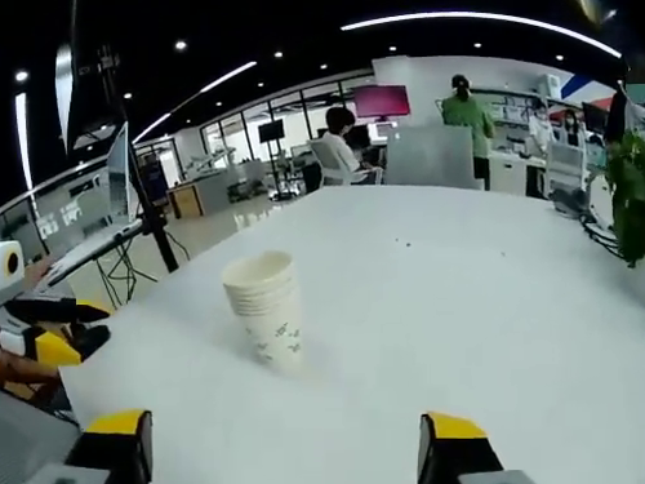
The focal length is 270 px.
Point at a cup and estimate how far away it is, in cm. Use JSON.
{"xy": [261, 285], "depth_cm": 24.1}
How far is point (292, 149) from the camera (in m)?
4.53
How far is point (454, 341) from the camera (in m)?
0.26
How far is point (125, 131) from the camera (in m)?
0.47
